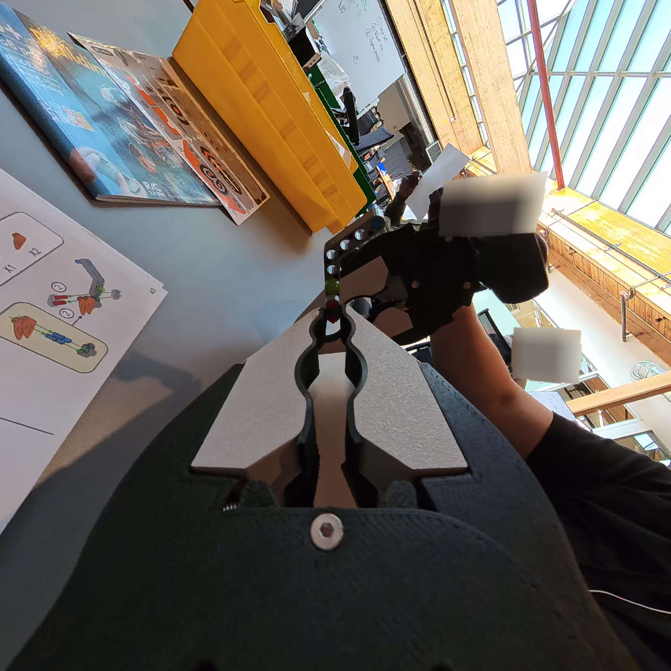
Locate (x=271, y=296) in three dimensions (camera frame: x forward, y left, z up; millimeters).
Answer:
(277, 63, 39)

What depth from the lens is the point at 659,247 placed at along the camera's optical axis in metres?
4.365

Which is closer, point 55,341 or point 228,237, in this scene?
point 55,341

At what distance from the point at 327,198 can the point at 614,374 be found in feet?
19.149

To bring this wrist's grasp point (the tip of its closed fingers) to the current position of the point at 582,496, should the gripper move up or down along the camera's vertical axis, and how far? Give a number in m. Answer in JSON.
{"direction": "down", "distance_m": 0.209}

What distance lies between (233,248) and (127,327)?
0.139 metres

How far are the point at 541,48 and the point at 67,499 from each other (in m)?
7.467

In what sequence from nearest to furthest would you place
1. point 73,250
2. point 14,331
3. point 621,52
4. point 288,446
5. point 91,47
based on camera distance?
1. point 288,446
2. point 14,331
3. point 73,250
4. point 91,47
5. point 621,52

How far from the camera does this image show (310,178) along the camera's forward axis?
16.07 inches

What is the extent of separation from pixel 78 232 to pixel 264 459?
6.39 inches

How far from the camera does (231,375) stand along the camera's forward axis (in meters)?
0.091

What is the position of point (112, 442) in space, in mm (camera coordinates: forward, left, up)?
(119, 95, -45)

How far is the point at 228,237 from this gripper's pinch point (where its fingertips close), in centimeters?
16.4

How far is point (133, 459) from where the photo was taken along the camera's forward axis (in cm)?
12.3

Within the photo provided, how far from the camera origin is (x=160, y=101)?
260 mm

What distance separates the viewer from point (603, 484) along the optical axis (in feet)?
1.115

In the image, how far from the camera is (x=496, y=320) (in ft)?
15.702

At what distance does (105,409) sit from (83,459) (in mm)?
21

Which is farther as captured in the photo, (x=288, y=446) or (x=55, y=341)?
(x=55, y=341)

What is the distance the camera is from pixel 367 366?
94 millimetres

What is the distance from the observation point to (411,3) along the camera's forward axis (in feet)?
15.558

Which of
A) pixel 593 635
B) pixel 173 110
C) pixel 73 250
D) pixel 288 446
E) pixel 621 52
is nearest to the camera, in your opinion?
pixel 593 635

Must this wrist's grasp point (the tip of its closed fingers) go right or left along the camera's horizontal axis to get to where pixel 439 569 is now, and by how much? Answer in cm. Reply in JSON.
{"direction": "right", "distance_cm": 1.7}

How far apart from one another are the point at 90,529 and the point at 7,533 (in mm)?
22

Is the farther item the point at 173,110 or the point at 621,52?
the point at 621,52

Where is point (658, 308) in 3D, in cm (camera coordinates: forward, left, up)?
(391.4, -448.7, 37.2)

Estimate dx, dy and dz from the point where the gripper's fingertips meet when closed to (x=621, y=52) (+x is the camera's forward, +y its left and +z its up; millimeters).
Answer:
(4421, -4643, 4576)
